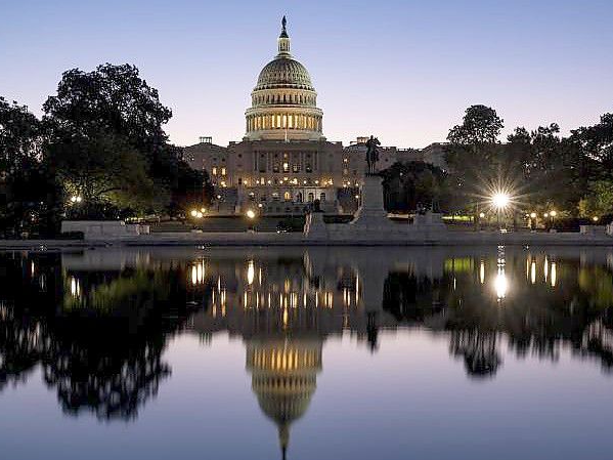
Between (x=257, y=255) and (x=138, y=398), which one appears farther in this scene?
(x=257, y=255)

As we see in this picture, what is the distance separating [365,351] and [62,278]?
15562 mm

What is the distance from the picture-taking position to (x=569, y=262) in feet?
118

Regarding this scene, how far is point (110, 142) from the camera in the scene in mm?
58469

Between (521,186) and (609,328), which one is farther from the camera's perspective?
(521,186)

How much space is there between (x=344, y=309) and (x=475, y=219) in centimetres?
5656

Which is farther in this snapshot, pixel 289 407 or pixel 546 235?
pixel 546 235

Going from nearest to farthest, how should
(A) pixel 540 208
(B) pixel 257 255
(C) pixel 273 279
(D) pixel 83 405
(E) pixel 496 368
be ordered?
(D) pixel 83 405, (E) pixel 496 368, (C) pixel 273 279, (B) pixel 257 255, (A) pixel 540 208

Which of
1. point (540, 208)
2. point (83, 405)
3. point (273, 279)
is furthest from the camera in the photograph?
point (540, 208)

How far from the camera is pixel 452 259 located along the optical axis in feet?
126

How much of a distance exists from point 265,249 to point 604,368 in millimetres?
36404

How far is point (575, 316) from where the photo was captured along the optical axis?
17.8 m

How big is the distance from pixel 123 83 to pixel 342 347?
5917 cm

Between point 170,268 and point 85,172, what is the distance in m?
29.3

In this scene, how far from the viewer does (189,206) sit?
77204mm

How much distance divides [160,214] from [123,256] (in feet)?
122

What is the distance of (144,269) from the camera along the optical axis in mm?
30851

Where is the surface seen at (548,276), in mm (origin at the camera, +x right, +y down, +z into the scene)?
(7672, 1464, 28407)

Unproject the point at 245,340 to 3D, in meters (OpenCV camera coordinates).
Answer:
(-1.03, 1.85, 14.85)

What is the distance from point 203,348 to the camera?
14.0 m

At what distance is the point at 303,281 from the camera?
1037 inches

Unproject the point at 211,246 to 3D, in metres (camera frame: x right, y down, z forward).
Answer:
(-5.58, 0.96, 51.91)

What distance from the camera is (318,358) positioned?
13.2m
